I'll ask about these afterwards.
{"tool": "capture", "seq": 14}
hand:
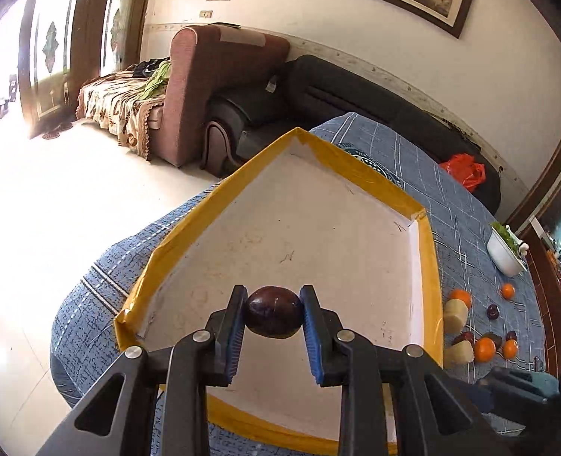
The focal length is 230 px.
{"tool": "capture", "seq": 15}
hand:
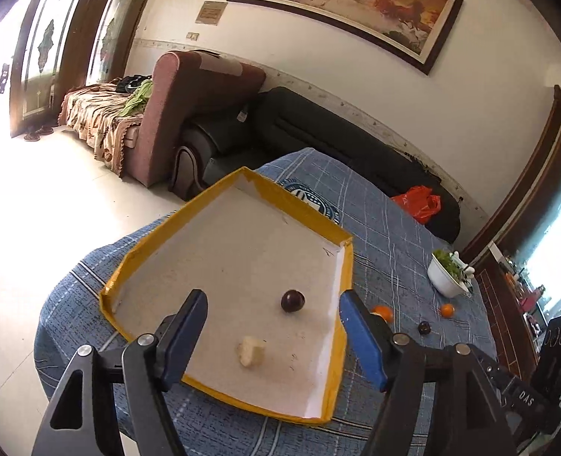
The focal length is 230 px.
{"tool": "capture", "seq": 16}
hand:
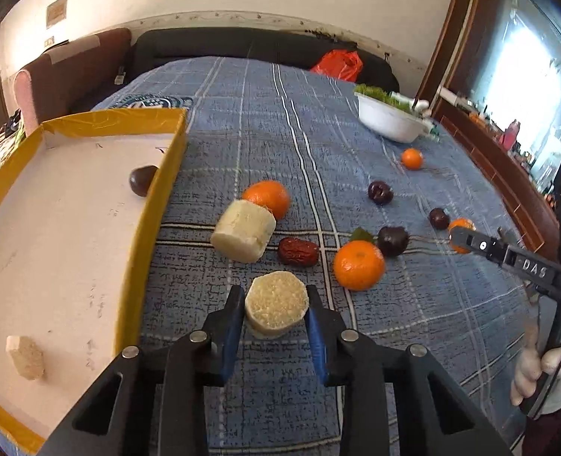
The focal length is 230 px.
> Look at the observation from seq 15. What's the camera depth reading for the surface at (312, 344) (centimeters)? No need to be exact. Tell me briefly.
24 centimeters, roughly.
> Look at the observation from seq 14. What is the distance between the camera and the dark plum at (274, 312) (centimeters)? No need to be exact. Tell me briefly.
10 centimeters from the camera.
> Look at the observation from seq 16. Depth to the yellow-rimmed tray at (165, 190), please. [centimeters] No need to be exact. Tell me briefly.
I'd say 16 centimeters.
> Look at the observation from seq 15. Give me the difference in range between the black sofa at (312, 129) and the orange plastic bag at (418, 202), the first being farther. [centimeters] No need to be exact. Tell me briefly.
That's about 41 centimeters.
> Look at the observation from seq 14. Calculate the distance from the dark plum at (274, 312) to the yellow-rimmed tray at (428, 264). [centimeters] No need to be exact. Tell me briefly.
Best guess: 22 centimeters.
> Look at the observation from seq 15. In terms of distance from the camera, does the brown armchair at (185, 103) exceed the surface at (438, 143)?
nope
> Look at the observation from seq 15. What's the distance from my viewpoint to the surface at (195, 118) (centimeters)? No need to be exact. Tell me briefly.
The surface at (195, 118) sits about 123 centimeters away.
